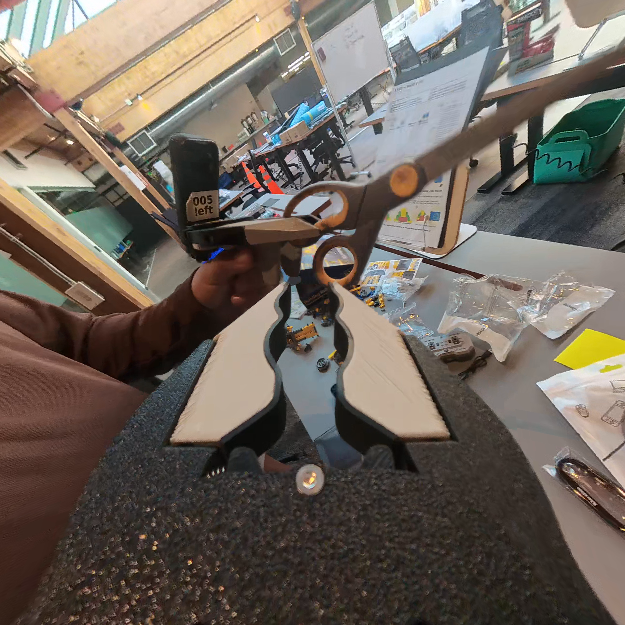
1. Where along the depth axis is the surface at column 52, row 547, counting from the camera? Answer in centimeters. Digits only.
17.4
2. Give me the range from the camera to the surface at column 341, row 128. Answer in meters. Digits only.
3.226
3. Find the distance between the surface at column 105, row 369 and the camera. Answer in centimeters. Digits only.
37.8
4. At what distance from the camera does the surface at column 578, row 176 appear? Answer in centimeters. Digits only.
160.0
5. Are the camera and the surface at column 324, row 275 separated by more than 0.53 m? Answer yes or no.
no
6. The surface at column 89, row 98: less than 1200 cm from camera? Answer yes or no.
yes
